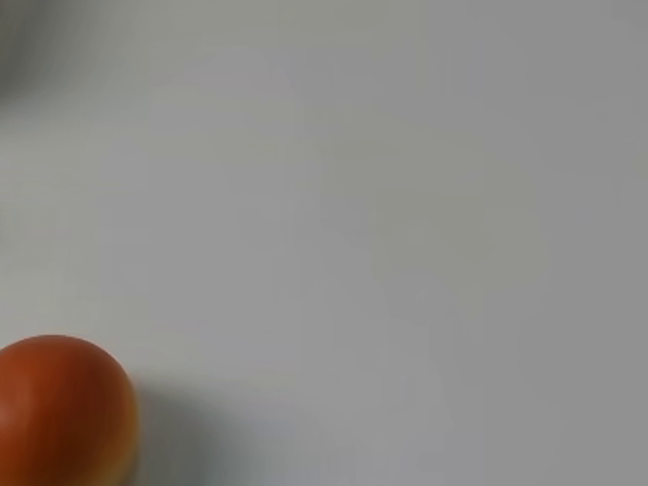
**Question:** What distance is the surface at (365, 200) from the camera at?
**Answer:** 48 centimetres

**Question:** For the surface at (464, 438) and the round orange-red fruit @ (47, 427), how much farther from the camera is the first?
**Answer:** 7 centimetres

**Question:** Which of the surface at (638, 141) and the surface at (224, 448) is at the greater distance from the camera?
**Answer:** The surface at (638, 141)

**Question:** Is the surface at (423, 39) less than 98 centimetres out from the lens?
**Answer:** Yes

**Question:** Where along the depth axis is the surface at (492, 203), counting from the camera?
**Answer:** 49 centimetres

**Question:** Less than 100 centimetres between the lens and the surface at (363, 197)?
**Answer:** Yes

